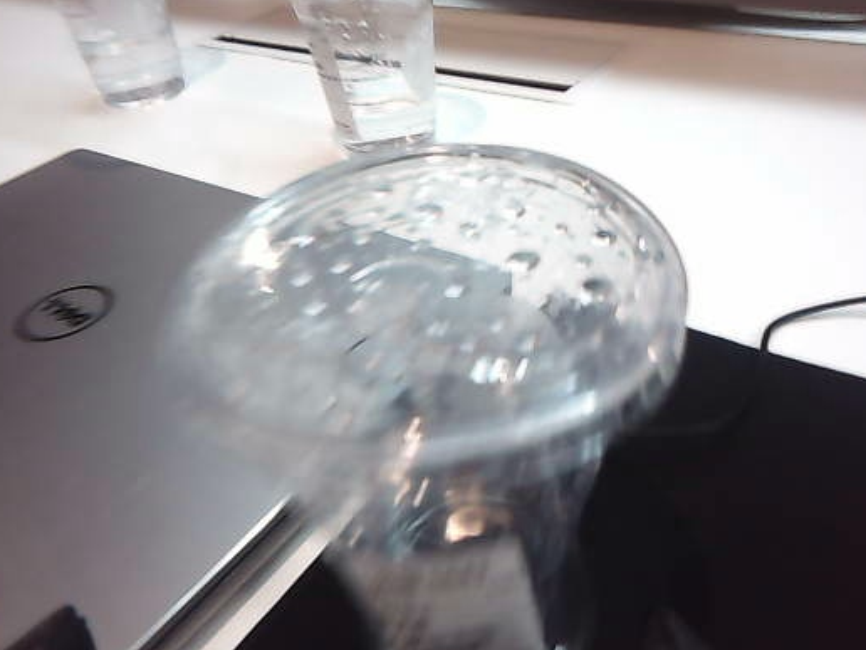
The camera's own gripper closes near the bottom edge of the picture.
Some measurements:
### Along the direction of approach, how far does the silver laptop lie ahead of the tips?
About 131 mm

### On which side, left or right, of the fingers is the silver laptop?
Left

